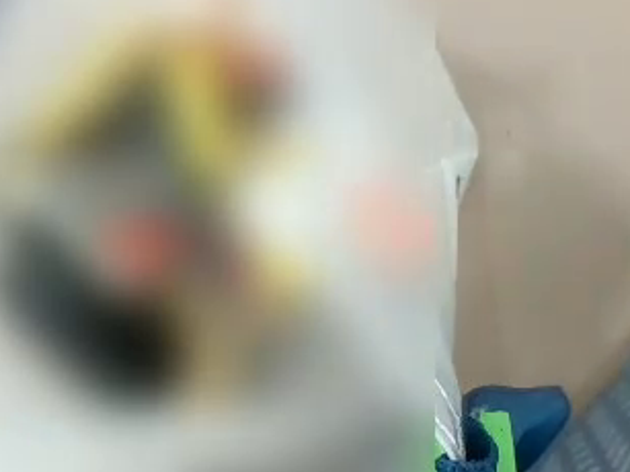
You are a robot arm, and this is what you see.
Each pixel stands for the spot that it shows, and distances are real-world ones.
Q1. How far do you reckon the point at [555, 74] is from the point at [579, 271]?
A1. 0.103 m

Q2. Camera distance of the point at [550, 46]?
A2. 0.366 m

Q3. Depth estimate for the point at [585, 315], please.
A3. 0.363 m

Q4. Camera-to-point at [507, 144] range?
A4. 0.368 m

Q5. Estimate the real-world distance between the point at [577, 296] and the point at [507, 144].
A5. 0.086 m

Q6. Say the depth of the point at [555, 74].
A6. 0.365 m

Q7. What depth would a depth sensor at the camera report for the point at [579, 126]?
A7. 0.364 m

